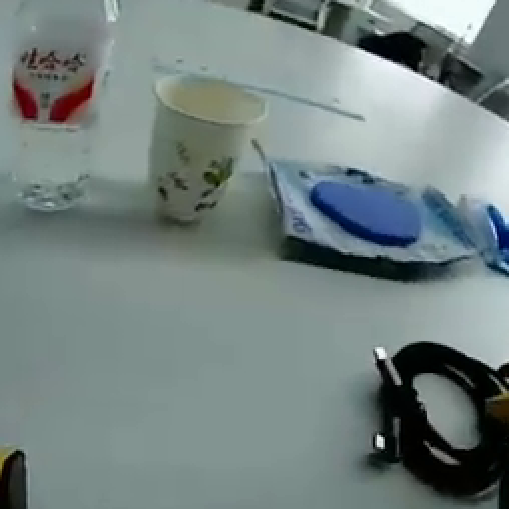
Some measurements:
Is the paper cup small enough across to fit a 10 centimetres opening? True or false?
true
